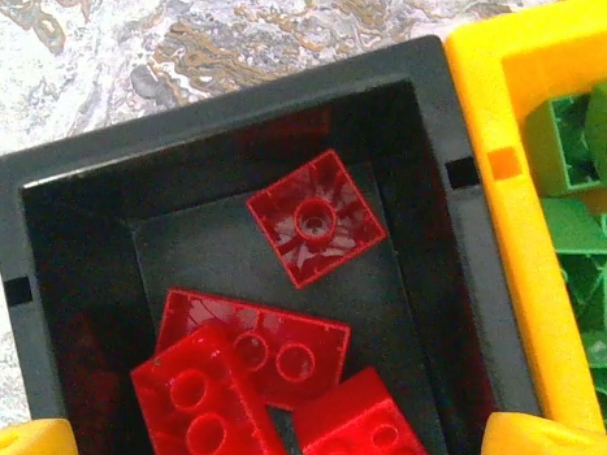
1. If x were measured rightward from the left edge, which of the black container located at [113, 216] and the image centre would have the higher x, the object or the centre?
The centre
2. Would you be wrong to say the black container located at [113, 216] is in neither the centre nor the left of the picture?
Yes
